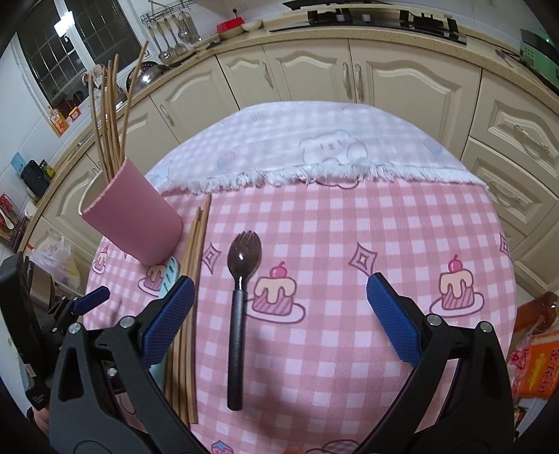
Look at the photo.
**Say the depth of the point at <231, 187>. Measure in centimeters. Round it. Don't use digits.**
Twenty-five centimetres.

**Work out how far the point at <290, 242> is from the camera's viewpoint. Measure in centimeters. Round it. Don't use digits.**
Nineteen centimetres.

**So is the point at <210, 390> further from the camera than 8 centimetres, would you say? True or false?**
True.

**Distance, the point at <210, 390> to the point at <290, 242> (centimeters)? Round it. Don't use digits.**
Fifteen centimetres.

